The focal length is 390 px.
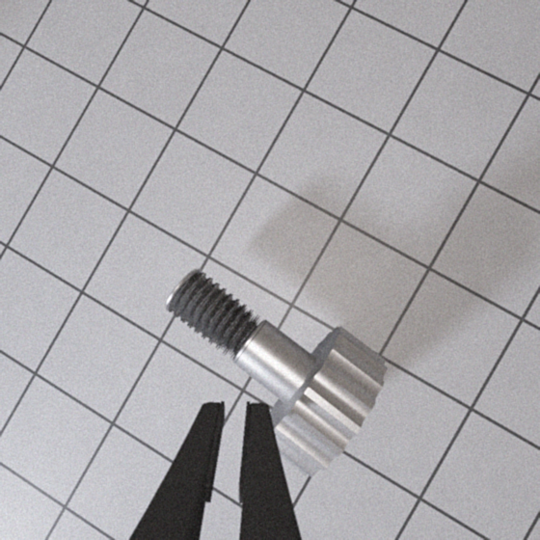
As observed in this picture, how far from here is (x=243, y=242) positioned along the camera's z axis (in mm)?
166

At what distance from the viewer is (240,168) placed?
16.8cm

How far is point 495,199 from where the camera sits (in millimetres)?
158

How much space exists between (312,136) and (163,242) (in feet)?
0.260

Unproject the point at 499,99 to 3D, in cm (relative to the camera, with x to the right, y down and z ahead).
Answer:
(9.5, -7.0, 16.0)

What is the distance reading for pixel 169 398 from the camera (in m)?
0.165

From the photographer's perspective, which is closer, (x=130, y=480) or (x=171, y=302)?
(x=171, y=302)

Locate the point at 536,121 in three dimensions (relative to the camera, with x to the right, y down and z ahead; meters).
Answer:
(0.109, -0.061, 0.159)

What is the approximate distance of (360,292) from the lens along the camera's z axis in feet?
0.528

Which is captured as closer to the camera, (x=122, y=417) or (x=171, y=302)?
(x=171, y=302)

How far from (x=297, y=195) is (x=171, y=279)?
0.214 feet

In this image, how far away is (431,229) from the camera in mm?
160

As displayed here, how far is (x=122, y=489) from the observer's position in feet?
0.541

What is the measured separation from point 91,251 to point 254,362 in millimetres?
93

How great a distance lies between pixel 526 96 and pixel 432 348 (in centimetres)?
11.1

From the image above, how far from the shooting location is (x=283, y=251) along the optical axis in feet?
0.539
